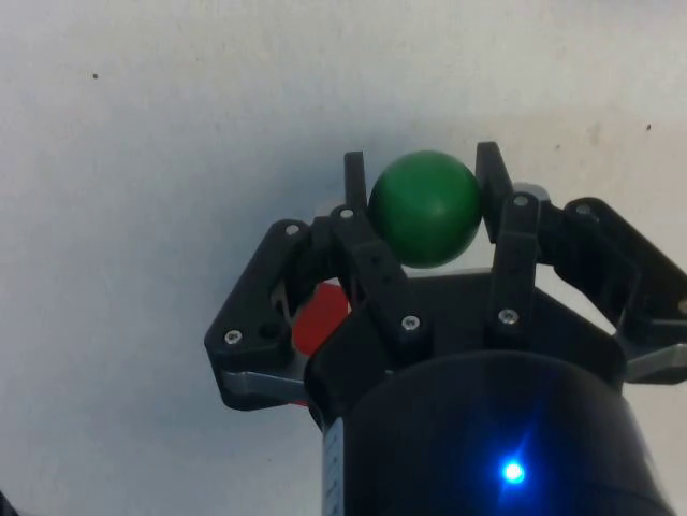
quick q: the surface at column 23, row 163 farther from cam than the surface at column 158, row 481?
no
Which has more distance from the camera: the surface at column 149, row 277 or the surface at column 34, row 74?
surface at column 149, row 277
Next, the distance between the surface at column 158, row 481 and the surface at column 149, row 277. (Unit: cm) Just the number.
19.1
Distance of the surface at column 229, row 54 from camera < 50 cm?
yes
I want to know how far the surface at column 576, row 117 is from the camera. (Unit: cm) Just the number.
30.4
